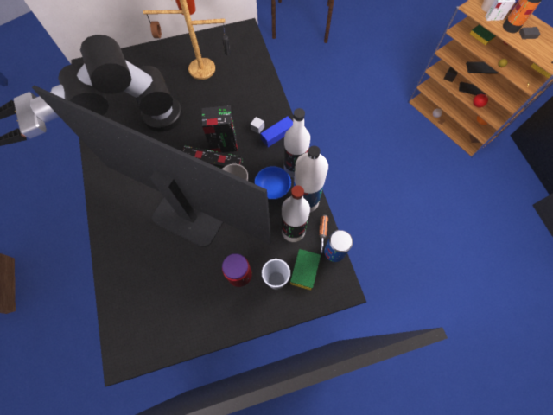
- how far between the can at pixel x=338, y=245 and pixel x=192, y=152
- 58.6 cm
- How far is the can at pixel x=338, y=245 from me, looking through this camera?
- 95.8 cm
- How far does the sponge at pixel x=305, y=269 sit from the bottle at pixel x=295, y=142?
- 37.2 cm
